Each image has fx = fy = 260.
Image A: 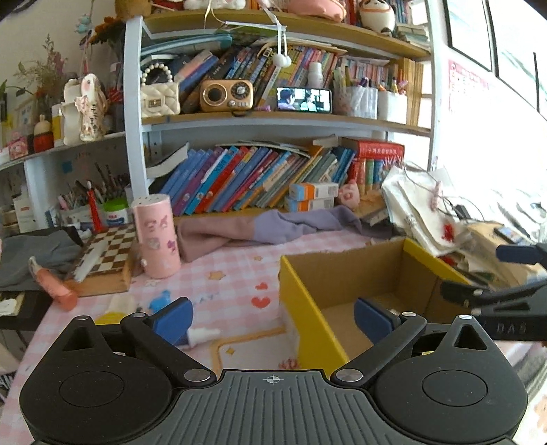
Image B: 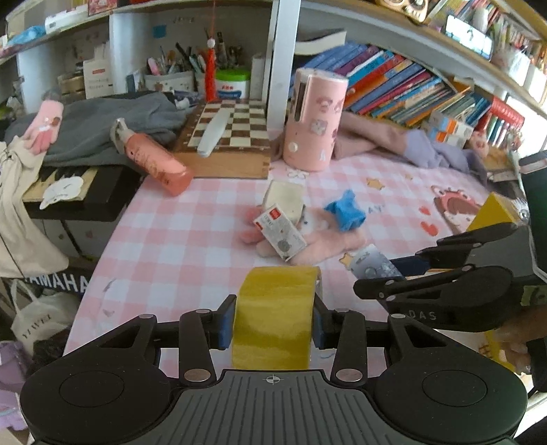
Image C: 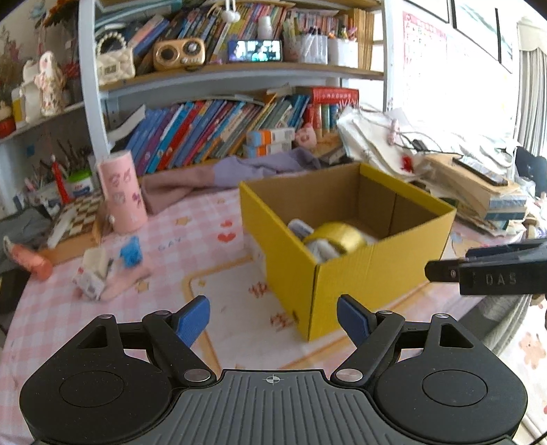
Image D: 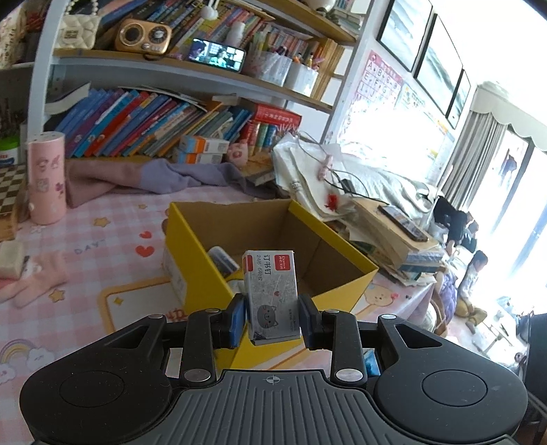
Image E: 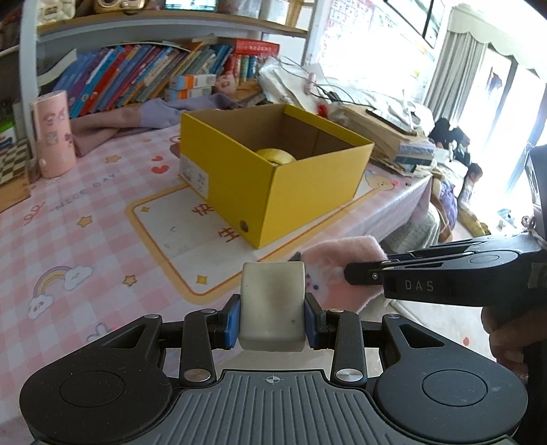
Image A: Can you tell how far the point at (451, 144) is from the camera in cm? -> 113.5
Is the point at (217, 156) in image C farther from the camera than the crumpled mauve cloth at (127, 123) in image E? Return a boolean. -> true
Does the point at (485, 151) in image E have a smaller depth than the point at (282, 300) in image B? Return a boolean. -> false
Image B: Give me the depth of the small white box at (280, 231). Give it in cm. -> 26.6
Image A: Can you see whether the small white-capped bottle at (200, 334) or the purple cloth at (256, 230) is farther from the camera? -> purple cloth
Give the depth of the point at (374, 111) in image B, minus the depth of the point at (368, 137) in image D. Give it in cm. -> -98.0
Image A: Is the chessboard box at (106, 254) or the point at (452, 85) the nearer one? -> chessboard box at (106, 254)
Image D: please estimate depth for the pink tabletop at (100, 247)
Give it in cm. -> 36.3
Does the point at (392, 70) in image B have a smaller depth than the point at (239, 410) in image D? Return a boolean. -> false
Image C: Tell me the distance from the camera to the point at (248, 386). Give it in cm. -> 5.5
